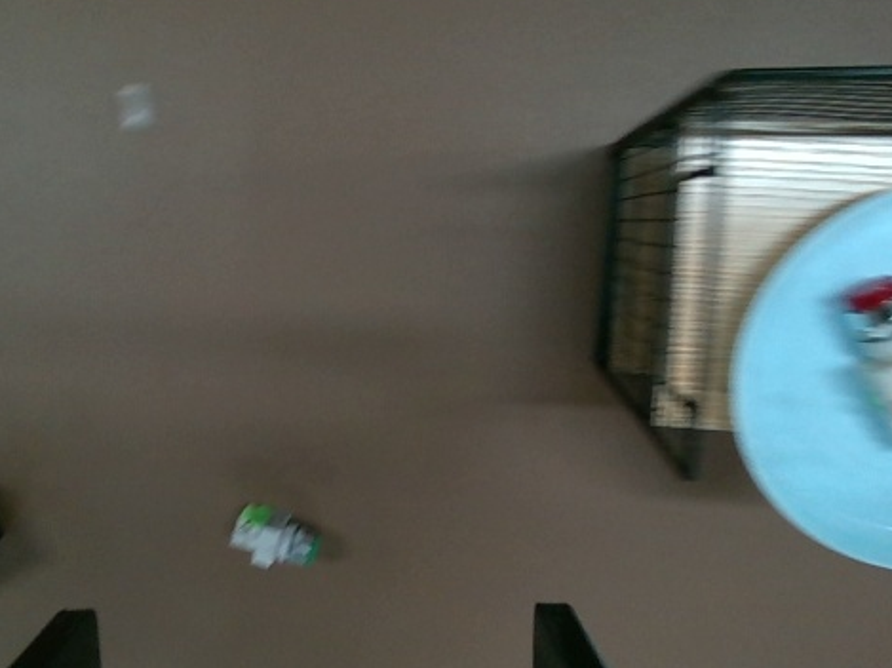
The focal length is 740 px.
the pale blue plate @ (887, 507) along-axis distance ahead of gripper = 193 mm
required lateral move for the pale blue plate = right
